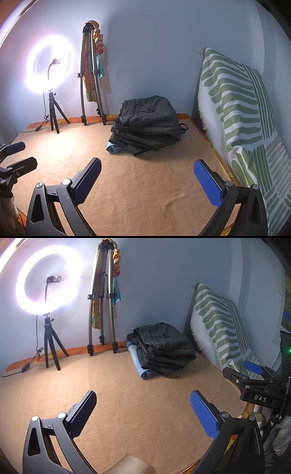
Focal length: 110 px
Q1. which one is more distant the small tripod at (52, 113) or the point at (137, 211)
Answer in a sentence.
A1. The small tripod at (52, 113), it's more distant.

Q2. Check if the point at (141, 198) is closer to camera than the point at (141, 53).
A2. yes

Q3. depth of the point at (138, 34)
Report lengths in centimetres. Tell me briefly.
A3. About 39.6 cm.

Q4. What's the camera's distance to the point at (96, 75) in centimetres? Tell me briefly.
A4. Close to 40.3 cm.

